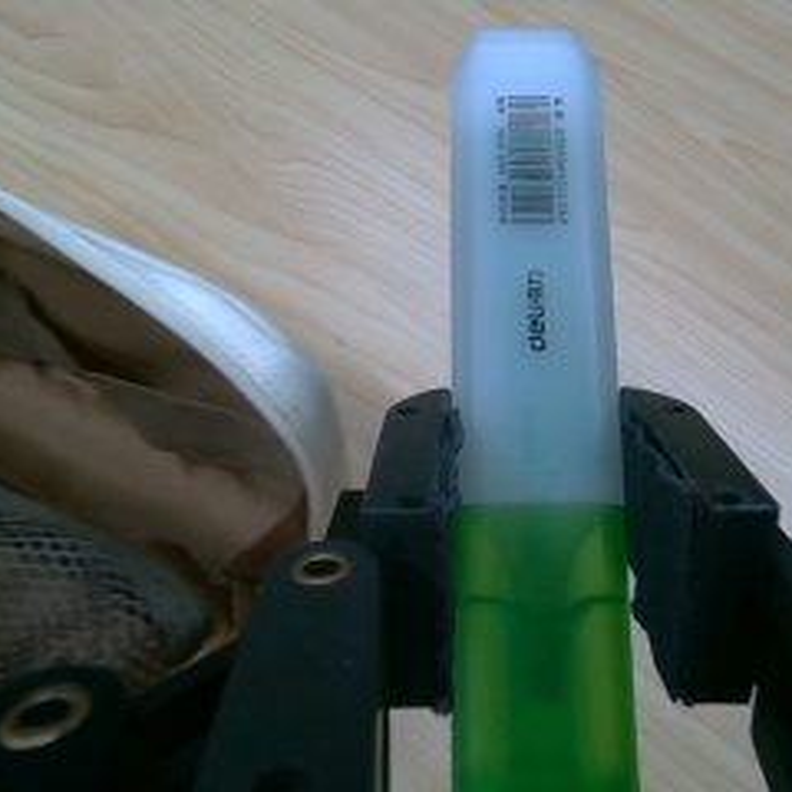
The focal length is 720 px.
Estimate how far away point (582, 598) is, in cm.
7.6
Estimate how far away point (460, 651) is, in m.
0.08
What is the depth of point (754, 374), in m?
0.26
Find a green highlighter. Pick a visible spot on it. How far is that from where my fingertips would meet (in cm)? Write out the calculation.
Where the fingertips would meet: at (530, 437), depth ≈ 11.2 cm
Green highlighter: at (546, 697), depth ≈ 7.3 cm
Forward = object depth - fingertip depth = 7.3 - 11.2 = -3.9 cm
Right of the fingertips ≈ -0.1 cm
Down from the fingertips ≈ 2.5 cm
Straight-line distance = √(forward² + right² + down²) = √((-3.9)² + (-0.1)² + 2.5²) = 4.6 cm
